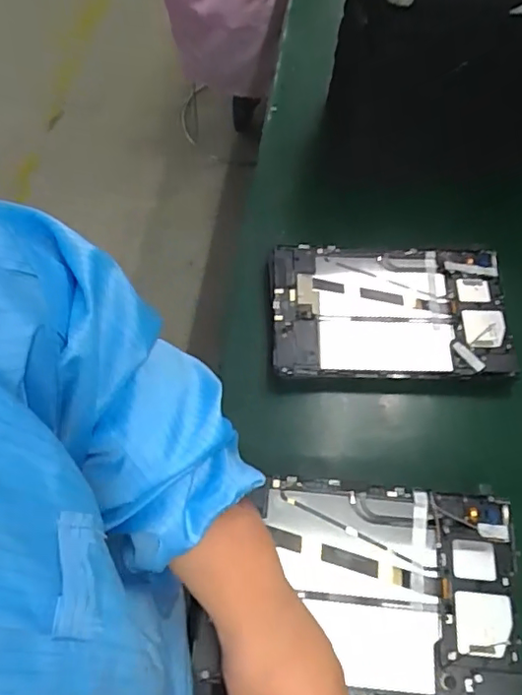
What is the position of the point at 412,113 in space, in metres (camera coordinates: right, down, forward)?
(0.160, -0.248, 0.587)

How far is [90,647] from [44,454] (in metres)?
0.067

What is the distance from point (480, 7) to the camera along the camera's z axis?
0.474 m

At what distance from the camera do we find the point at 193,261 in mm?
1363

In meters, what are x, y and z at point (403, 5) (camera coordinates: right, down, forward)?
(0.119, -0.286, 0.461)

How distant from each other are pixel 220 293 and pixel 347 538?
97.9 centimetres

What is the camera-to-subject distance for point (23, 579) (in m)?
0.177

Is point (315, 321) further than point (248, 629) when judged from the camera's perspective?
Yes

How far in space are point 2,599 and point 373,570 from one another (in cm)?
32.1

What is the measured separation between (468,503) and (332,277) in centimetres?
24.8

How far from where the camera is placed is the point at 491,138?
2.025 feet

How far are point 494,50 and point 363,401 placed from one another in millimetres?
351

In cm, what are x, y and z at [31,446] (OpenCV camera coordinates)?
(-8.0, 3.5, 19.7)

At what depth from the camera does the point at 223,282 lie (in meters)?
1.346

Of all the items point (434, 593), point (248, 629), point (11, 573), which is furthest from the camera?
point (434, 593)

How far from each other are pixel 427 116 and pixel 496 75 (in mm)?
77

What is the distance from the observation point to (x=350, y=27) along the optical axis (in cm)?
56.9

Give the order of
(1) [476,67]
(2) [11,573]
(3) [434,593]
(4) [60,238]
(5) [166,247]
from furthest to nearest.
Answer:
(5) [166,247] > (1) [476,67] > (3) [434,593] > (4) [60,238] > (2) [11,573]

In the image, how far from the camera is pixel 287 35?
761mm

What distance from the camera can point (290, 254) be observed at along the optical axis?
0.575 m

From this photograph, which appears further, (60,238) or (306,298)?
(306,298)

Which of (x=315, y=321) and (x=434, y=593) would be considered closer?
(x=434, y=593)

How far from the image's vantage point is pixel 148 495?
0.295 m
